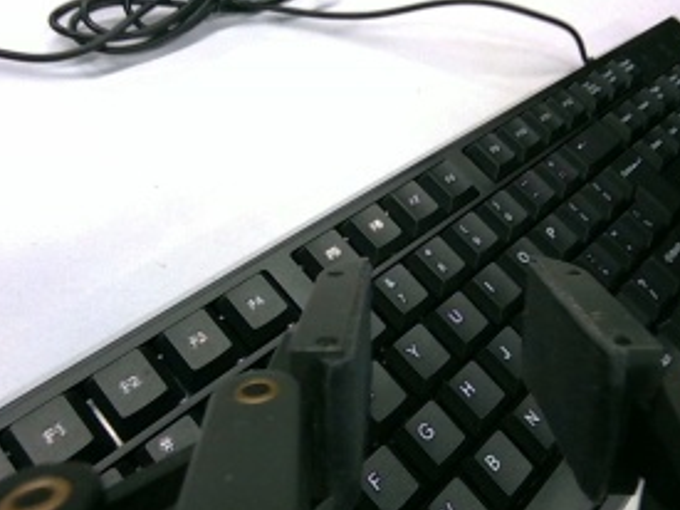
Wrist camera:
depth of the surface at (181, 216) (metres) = 0.19
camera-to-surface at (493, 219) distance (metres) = 0.19
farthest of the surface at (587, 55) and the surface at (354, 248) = surface at (587, 55)
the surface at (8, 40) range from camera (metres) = 0.23
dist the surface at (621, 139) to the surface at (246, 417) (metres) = 0.23
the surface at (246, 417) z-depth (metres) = 0.07
